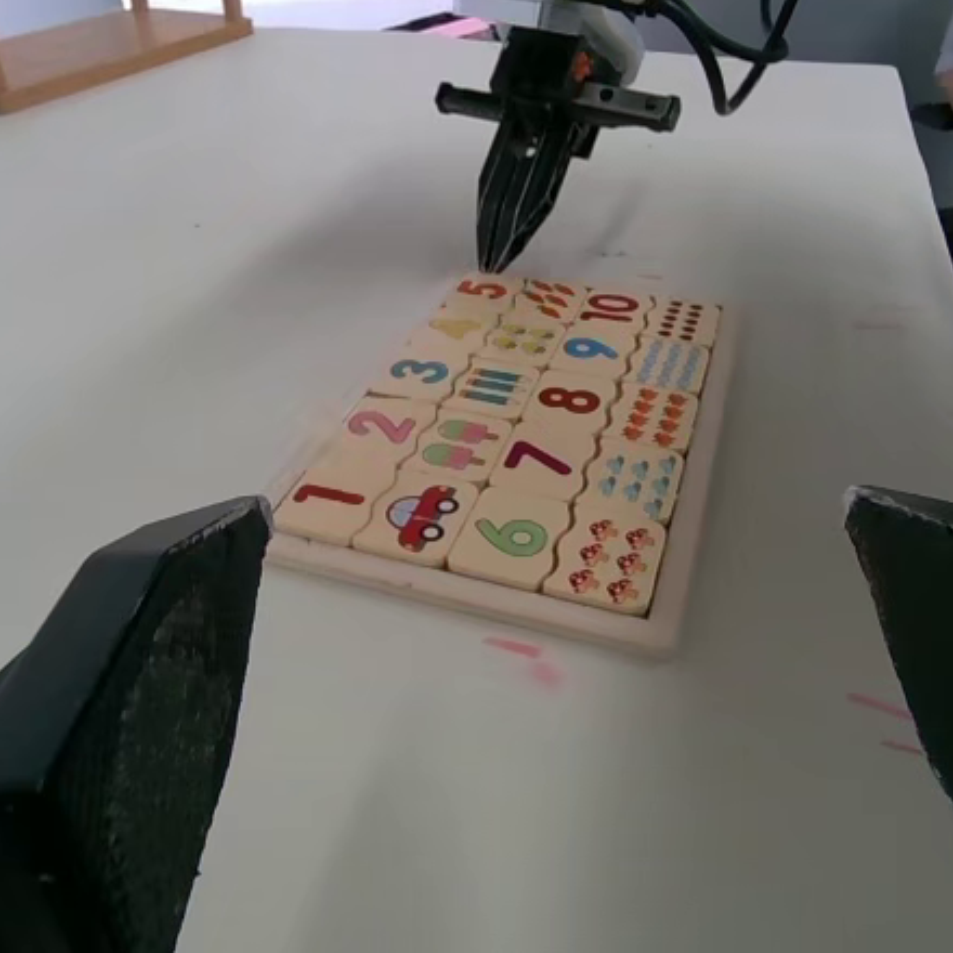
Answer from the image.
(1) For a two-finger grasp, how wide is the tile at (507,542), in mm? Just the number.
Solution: 25
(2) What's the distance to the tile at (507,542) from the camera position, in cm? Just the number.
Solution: 23.9
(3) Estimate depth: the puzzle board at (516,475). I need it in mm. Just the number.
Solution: 264
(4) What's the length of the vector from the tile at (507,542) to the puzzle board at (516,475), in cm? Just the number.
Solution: 3.1
